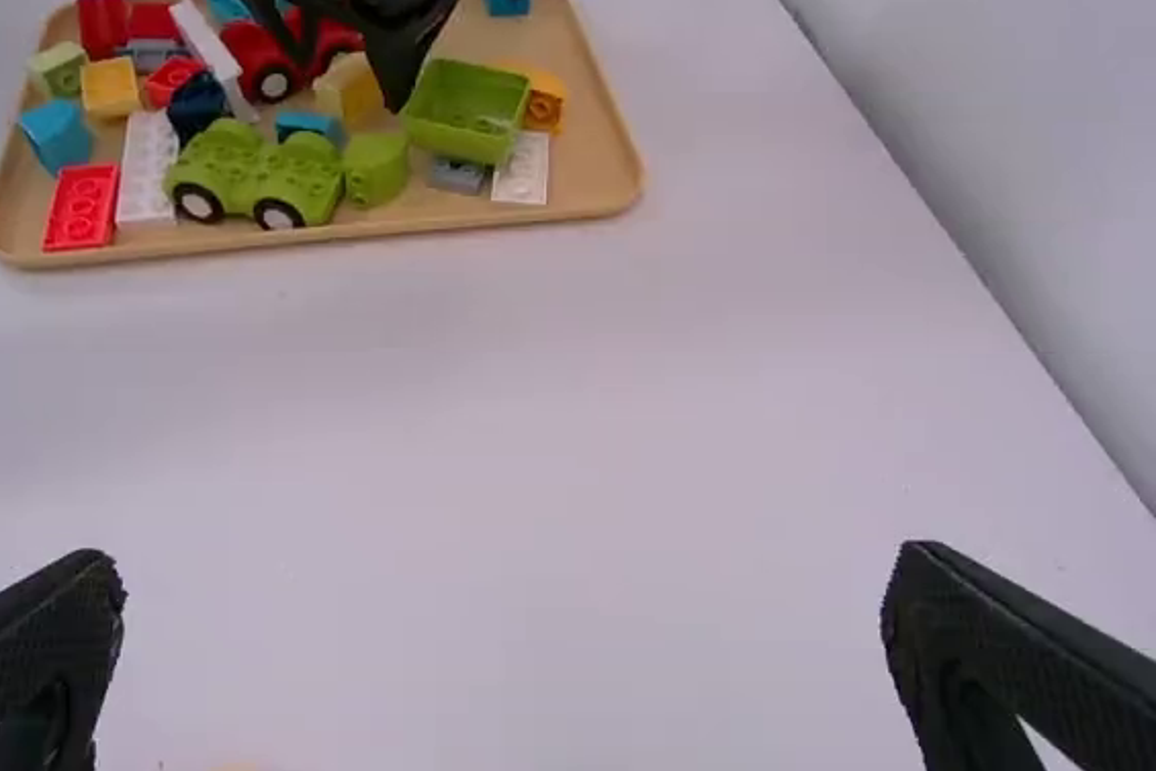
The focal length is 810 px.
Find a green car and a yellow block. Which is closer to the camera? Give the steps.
Green car: at (230, 174), depth: about 44.5 cm
Yellow block: at (113, 95), depth: about 49.4 cm
Comparison: 44.5 < 49.4
Closer: green car
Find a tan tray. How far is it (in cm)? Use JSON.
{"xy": [594, 156], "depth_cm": 51.1}
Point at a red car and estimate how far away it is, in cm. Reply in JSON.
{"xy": [271, 78], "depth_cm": 51.6}
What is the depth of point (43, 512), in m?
0.344
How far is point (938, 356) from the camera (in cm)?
42.6
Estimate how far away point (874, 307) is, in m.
0.445
